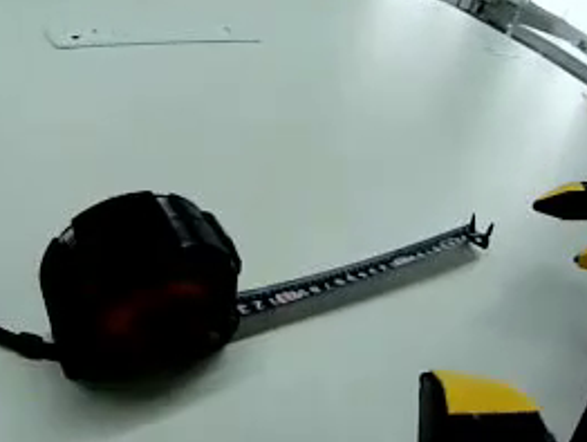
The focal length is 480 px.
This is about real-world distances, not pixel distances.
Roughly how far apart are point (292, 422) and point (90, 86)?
1.132ft

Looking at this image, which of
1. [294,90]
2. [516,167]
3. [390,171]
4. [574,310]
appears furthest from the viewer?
[516,167]

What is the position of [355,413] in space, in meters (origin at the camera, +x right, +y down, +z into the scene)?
(0.035, 0.102, 0.235)

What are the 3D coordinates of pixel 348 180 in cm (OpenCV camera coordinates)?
(4.8, -3.4, 41.0)

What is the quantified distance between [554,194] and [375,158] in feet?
0.61

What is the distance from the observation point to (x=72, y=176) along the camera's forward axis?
0.30 metres

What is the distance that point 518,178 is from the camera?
547 mm

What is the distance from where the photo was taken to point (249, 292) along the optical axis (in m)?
0.27

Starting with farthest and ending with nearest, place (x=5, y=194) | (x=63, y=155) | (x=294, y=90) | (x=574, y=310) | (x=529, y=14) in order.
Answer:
(x=529, y=14) → (x=294, y=90) → (x=574, y=310) → (x=63, y=155) → (x=5, y=194)

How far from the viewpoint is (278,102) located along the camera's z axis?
49.2 cm

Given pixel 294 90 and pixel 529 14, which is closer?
pixel 294 90

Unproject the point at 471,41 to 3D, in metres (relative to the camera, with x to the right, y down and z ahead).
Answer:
(0.530, -0.495, 1.229)

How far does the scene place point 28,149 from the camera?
30.3cm

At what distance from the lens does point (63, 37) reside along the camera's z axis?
18.14 inches

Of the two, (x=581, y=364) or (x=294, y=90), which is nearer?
(x=581, y=364)

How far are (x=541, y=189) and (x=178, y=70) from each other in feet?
1.52

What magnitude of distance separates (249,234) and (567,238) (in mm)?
373

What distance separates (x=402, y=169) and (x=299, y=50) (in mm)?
291

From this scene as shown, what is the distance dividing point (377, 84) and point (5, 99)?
0.48m

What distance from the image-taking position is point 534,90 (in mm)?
1009

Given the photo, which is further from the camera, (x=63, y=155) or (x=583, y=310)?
(x=583, y=310)

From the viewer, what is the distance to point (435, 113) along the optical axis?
2.056 feet

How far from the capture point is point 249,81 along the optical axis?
51.1cm
